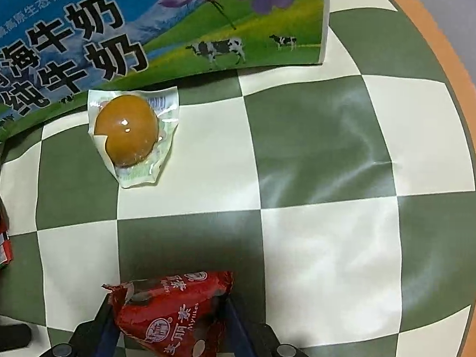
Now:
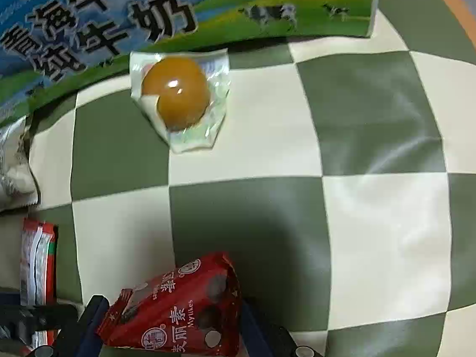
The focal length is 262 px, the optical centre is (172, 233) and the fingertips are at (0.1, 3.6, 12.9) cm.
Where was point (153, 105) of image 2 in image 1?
[102, 144]
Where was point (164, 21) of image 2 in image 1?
[117, 61]
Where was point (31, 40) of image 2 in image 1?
[0, 76]
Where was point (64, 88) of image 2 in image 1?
[31, 121]
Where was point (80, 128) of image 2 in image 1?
[45, 159]
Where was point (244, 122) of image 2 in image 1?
[189, 157]
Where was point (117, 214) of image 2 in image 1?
[73, 244]
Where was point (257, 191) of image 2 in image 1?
[197, 225]
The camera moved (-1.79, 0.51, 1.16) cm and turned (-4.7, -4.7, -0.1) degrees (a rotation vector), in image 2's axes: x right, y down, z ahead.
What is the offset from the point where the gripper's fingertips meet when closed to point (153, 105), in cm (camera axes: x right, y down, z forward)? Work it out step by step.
Match in image 1: (102, 144)
Lens distortion: too large to triangulate
Estimated depth ≈ 12.7 cm
Right of the camera ≈ -1.0 cm
Down from the camera ≈ -6.8 cm
Offset = (right, down, depth) − fingertips = (-1.0, -6.8, 12.7) − (0.1, 3.6, 12.9) = (-1.1, -10.4, -0.2) cm
Between the fingers? no
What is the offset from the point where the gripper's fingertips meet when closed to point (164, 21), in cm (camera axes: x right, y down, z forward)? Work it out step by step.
Match in image 1: (117, 61)
Lens distortion: too large to triangulate
Estimated depth ≈ 11.3 cm
Right of the camera ≈ -0.5 cm
Down from the camera ≈ -12.1 cm
Offset = (right, down, depth) − fingertips = (-0.5, -12.1, 11.3) − (0.1, 3.6, 12.9) = (-0.6, -15.7, -1.6) cm
Between the fingers? no
